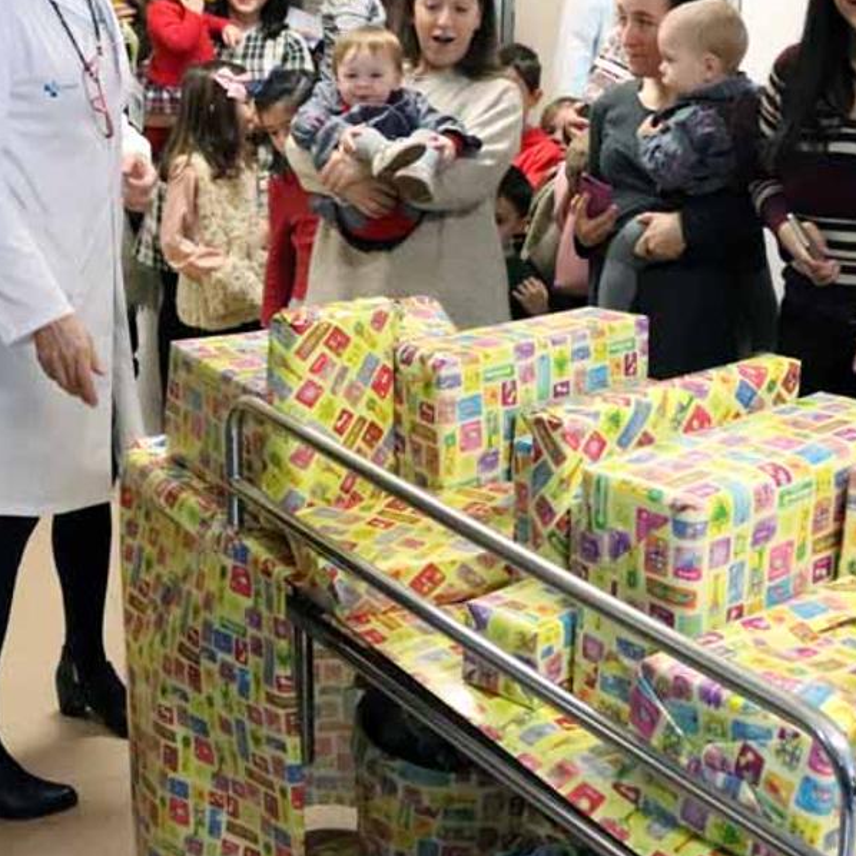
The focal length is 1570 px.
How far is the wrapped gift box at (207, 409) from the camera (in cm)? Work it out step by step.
Endpoints: (227, 334), (210, 484)
Real span ≈ 17.9 cm
Apparent span = √((227 − 210)² + (484 − 334)²) = 151 px
Depth = focal length × real span ÷ apparent span = 1570 × 17.9 ÷ 151 = 186.1 cm
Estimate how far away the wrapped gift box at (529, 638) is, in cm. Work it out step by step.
Endpoints: (527, 577), (527, 706)
Real span ≈ 11.0 cm
Apparent span = 706 − 577 = 129 px
Depth = focal length × real span ÷ apparent span = 1570 × 11.0 ÷ 129 = 133.9 cm
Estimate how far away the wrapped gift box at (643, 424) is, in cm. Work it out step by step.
Endpoints: (519, 543), (777, 355)
Real span ≈ 29.1 cm
Apparent span = √((777 − 519)² + (543 − 355)²) = 319 px
Depth = focal length × real span ÷ apparent span = 1570 × 29.1 ÷ 319 = 143.2 cm
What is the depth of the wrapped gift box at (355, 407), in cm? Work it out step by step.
Endpoints: (355, 300), (355, 505)
Real span ≈ 21.6 cm
Apparent span = 505 − 300 = 205 px
Depth = focal length × real span ÷ apparent span = 1570 × 21.6 ÷ 205 = 165.4 cm
